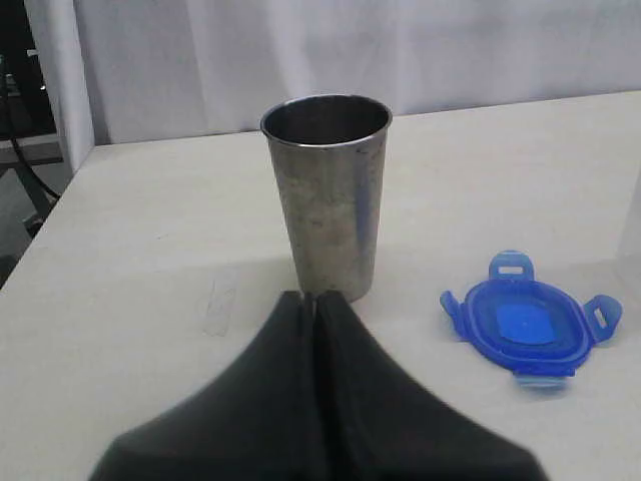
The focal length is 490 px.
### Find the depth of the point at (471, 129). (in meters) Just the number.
0.639

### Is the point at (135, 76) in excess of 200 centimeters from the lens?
No

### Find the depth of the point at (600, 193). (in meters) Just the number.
0.493

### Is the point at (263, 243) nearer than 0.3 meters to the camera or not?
No

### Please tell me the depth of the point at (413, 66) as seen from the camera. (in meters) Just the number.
0.665

